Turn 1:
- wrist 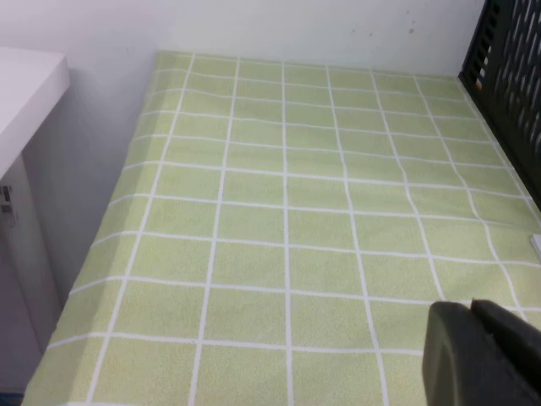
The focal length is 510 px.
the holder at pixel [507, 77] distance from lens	50.0 centimetres
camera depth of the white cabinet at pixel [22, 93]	47.6 centimetres
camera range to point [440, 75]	60.4 centimetres
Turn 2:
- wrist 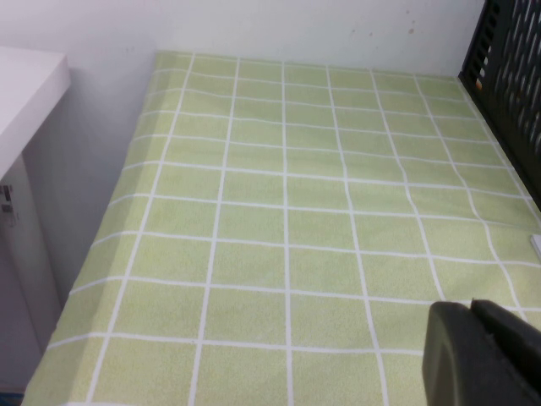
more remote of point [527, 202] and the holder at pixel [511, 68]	the holder at pixel [511, 68]
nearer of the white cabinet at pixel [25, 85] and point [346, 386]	point [346, 386]
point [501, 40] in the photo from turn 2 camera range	51.8 centimetres
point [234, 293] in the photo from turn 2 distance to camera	31.0 centimetres
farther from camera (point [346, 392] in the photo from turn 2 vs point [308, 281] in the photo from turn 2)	point [308, 281] in the photo from turn 2
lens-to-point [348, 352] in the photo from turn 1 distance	28.7 centimetres
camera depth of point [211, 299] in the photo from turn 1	30.5 centimetres
